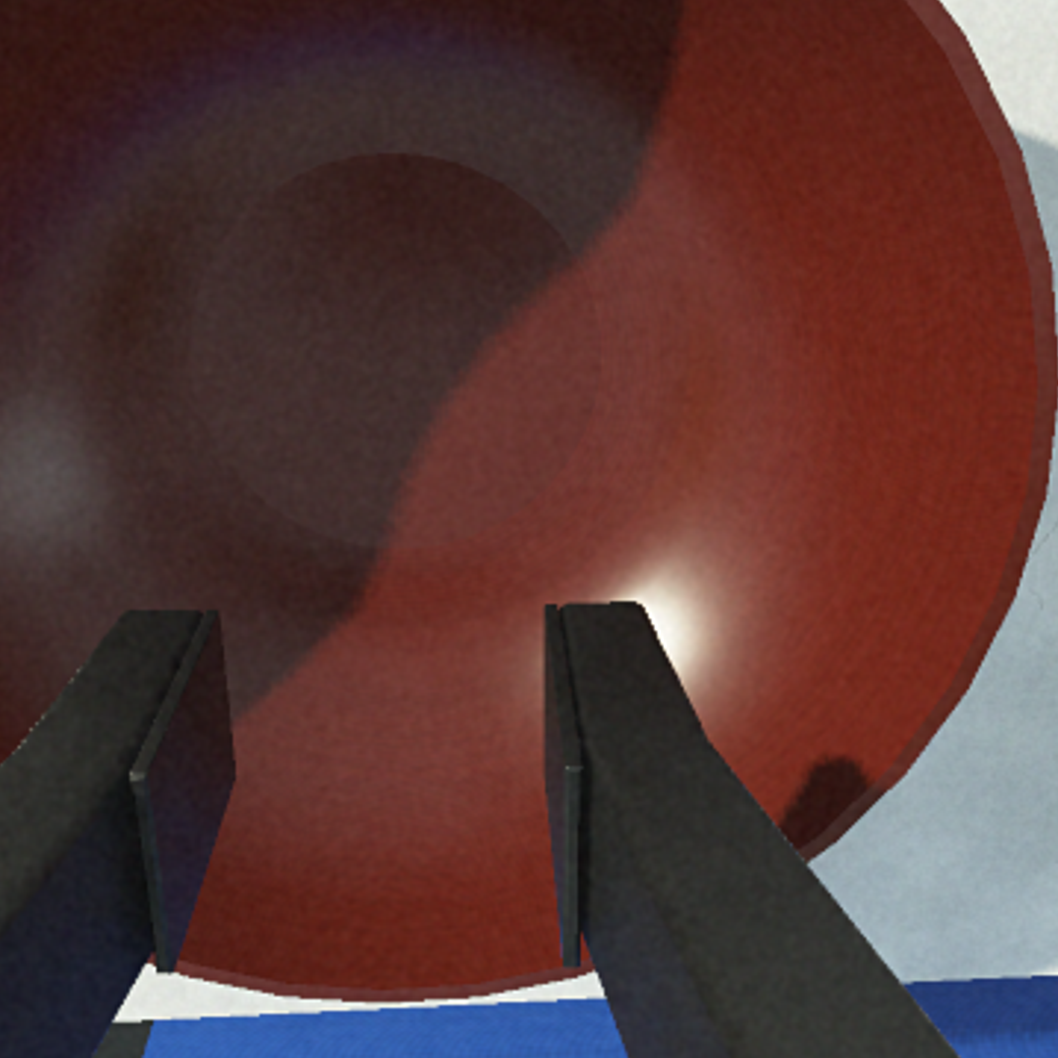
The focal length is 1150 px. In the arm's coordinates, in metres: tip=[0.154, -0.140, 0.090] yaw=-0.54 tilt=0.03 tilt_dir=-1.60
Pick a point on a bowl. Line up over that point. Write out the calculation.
Bowl: pixel (366, 310)
Spot straight below the gripper: (416, 383)
Error right in the picture ≈ -0.009 m
Error up in the picture ≈ 0.015 m
Picture right, in the arm's axes = (cos(yaw), sin(yaw)) = (cos(-0.54), sin(-0.54)) = (0.858, -0.514)
Picture up, in the arm's axes = (-sin(yaw), cos(yaw)) = (0.514, 0.858)
Move = error right * picture right + error up * picture up = -0.009 * (0.858, -0.514) + 0.015 * (0.514, 0.858) = (0.000, 0.017) m
Target = tip + move = (0.154, -0.140) + (0.000, 0.017) = (0.154, -0.123) m
Length of the move = sqrt(0.000^2 + 0.017^2) = 0.017 m
Lined up to begin with (within 0.02 m)? 0.017 < 0.02, so yes
